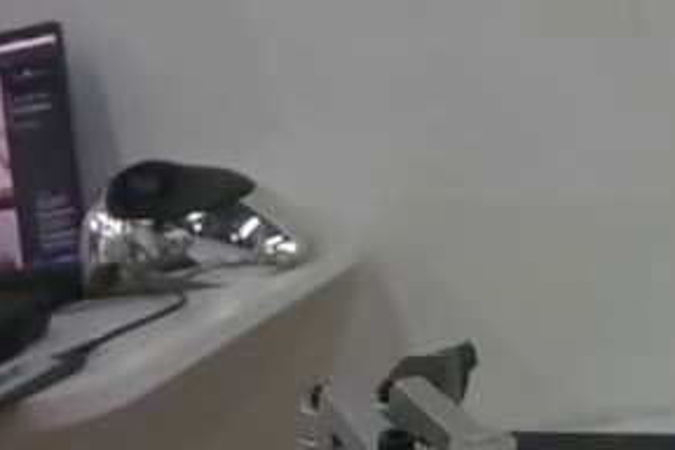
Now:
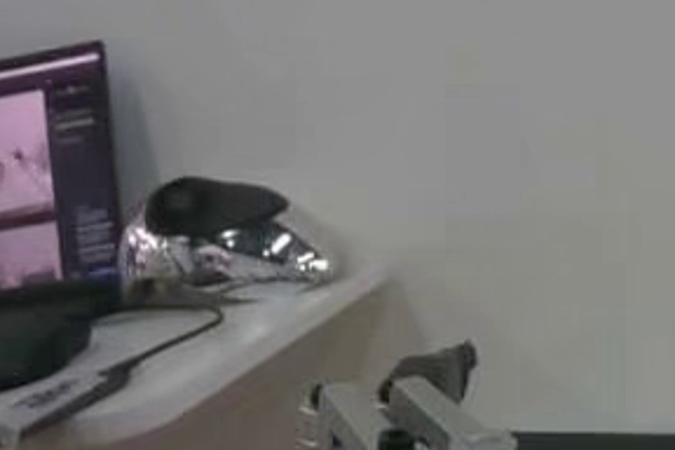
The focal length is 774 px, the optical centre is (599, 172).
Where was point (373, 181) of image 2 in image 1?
[343, 162]
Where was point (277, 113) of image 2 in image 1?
[243, 94]
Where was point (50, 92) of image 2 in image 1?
[6, 76]
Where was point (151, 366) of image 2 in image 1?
[108, 349]
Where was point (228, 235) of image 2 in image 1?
[194, 218]
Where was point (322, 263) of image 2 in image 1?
[291, 246]
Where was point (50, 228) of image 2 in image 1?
[9, 215]
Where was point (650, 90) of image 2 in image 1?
[623, 65]
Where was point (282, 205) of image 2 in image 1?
[249, 187]
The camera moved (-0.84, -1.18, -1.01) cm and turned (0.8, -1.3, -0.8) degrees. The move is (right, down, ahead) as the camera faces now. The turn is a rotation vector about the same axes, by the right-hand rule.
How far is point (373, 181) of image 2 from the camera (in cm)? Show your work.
Match in image 1: (343, 162)
Lens distortion: small
With the camera's turn undone = (343, 162) rotated by (-0.8, 1.3, 0.8) degrees = (362, 169)
Parallax in y = 169 - 181 = -12 px
Pixels from centre = 169 - 172 = -3 px
Depth = (focal length * move down - pixels from centre * move ahead) / parallax = (774 * (-1.18) - (-3) * (-1.01)) / (-12) = (-913.32 - 3.03) / (-12) = -916.35 / (-12) = 76.4 cm
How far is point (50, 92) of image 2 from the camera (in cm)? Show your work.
Match in image 1: (6, 76)
Lens distortion: too large to triangulate
Depth ~ 77.1 cm
